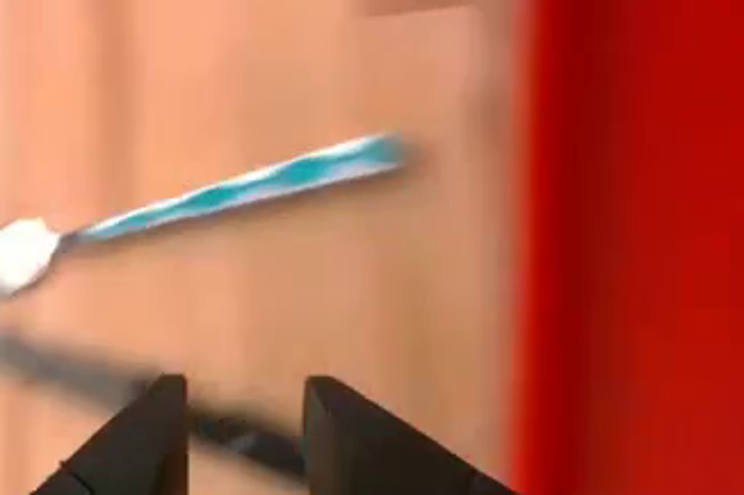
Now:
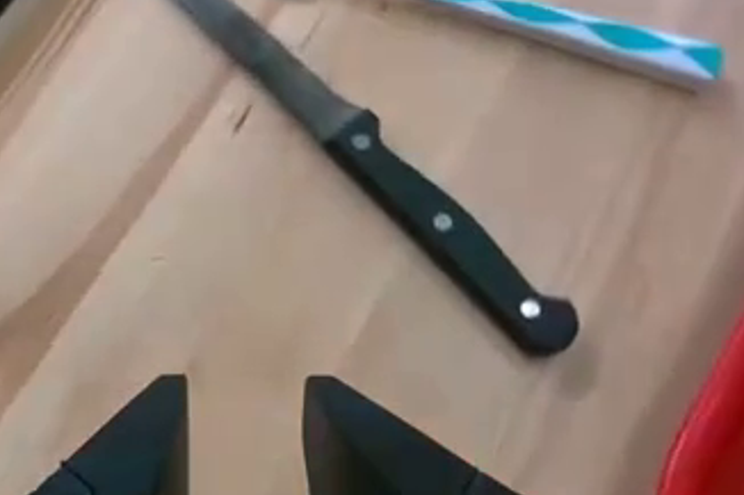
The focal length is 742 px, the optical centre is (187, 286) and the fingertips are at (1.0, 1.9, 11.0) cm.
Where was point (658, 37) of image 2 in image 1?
[333, 155]
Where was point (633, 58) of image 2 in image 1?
[320, 192]
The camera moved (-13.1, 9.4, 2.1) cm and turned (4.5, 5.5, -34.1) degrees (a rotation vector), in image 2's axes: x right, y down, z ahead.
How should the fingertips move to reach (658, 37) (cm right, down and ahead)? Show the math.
Same point in image 1: (333, 155)
Lens distortion: small
Without the rotation = (333, 155) rotated by (-4.5, -5.5, 34.1) degrees = (294, 294)
Parallax in x = 294 - 658 = -364 px
Pixels from centre = 294 - 187 = 107 px
Depth = (focal length * move right - pixels from centre * move ahead) / parallax = (742 * (-13.1) - 107 * 2.1) / (-364) = (-9720.2 - 224.7) / (-364) = -9944.9 / (-364) = 27.3 cm
Right of the camera ≈ 17.6 cm
Down from the camera ≈ -9.3 cm
From the fingertips = (right, down, depth) - fingertips = (17.6, -9.3, 27.3) - (1.0, 1.9, 11.0) = (16.6, -11.2, 16.3) cm
Between the fingers? no
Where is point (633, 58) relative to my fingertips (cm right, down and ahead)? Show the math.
Same point in image 1: (320, 192)
Lens distortion: small
Without the rotation = (320, 192) rotated by (-4.5, -5.5, 34.1) degrees = (264, 317)
Parallax in x = 264 - 633 = -369 px
Pixels from centre = 264 - 187 = 77 px
Depth = (focal length * move right - pixels from centre * move ahead) / parallax = (742 * (-13.1) - 77 * 2.1) / (-369) = (-9720.2 - 161.7) / (-369) = -9881.9 / (-369) = 26.8 cm
Right of the camera ≈ 16.3 cm
Down from the camera ≈ -8.4 cm
From the fingertips = (right, down, depth) - fingertips = (16.3, -8.4, 26.8) - (1.0, 1.9, 11.0) = (15.3, -10.3, 15.8) cm
Between the fingers? no
